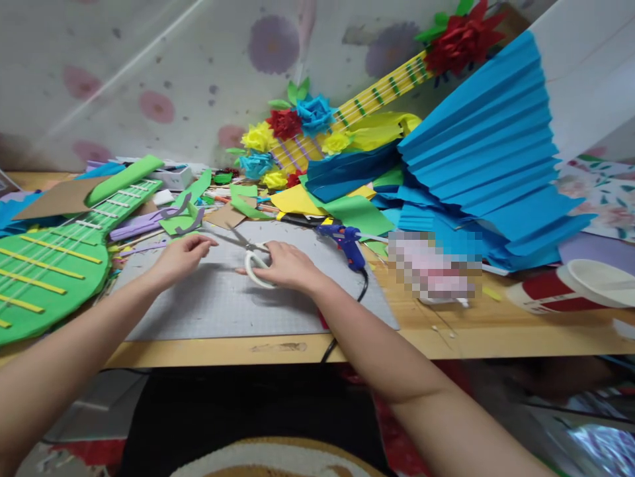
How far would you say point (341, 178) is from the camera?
1.717ft

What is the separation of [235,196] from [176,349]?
1.265ft

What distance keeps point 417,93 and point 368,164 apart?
8.21 inches

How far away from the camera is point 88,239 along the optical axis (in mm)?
286

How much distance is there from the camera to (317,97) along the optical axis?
432mm

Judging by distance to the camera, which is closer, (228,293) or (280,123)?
(228,293)

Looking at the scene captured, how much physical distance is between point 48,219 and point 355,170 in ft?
2.158

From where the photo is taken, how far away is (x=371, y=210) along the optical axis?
0.475 metres

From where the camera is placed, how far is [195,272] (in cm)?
33.1

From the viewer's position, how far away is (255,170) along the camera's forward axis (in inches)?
19.94

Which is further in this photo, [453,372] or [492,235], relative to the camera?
[453,372]

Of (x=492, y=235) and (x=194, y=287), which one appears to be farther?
(x=492, y=235)

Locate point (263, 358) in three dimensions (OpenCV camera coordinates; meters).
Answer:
(-0.073, 0.217, 0.277)

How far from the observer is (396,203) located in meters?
0.548

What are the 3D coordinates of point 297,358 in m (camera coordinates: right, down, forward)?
(-0.029, 0.217, 0.288)

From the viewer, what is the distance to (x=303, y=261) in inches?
12.52

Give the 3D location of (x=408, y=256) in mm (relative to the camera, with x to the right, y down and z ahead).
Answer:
(160, 45, 435)

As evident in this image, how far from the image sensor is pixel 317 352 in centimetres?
30.0

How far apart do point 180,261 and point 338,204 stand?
349mm

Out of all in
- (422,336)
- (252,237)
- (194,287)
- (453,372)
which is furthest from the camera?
(453,372)

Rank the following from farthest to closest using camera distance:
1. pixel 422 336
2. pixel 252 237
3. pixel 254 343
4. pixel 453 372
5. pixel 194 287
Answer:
pixel 453 372 → pixel 252 237 → pixel 422 336 → pixel 194 287 → pixel 254 343

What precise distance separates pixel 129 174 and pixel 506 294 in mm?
798

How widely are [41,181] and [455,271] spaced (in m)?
0.977
